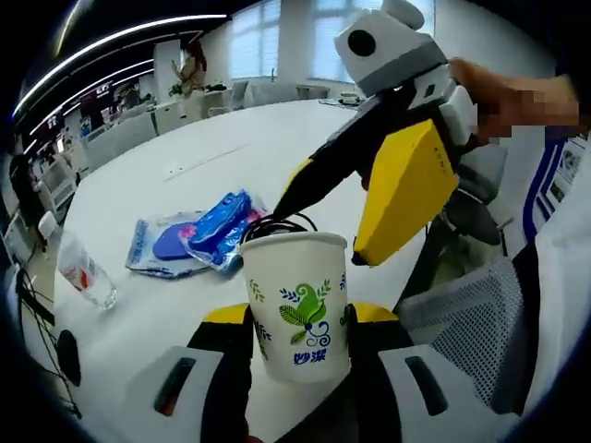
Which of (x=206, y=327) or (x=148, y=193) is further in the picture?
(x=148, y=193)

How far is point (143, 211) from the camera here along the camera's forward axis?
0.334 metres

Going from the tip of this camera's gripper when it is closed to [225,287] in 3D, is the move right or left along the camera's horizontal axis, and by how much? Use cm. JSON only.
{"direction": "left", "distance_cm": 9.7}

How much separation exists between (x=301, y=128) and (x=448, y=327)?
2.580 ft

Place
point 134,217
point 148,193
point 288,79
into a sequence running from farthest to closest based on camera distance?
point 288,79
point 148,193
point 134,217

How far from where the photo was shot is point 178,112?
2.237 metres

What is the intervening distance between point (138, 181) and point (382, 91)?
637mm

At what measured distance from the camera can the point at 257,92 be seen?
142.3cm

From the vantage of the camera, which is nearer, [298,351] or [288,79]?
[298,351]

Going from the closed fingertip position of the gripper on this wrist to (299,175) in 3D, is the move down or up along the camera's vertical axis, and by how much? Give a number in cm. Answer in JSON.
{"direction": "up", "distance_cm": 8.3}

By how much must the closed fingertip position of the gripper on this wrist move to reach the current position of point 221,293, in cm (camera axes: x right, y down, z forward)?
(-10.2, 4.6, 10.3)

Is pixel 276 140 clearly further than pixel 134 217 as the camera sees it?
Yes

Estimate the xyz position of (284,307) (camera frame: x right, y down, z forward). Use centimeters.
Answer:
(-0.8, 4.2, 8.6)

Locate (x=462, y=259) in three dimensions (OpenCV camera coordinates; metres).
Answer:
(1.169, 0.287, 1.039)

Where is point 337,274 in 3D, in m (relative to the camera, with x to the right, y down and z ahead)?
(0.019, 0.028, 0.098)

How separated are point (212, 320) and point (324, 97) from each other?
2771mm

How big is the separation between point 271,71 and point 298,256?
3.722 metres

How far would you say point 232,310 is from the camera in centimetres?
9.3

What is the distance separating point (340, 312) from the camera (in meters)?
0.092

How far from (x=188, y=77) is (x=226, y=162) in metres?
2.458

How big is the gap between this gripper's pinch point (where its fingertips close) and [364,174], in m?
0.105

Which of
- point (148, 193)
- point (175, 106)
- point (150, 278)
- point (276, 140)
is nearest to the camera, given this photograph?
point (150, 278)

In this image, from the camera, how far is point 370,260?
2.24 inches

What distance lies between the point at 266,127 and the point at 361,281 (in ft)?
2.339

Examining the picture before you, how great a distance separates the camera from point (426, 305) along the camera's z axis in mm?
182

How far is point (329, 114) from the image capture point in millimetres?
984

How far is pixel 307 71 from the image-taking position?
230.3 centimetres
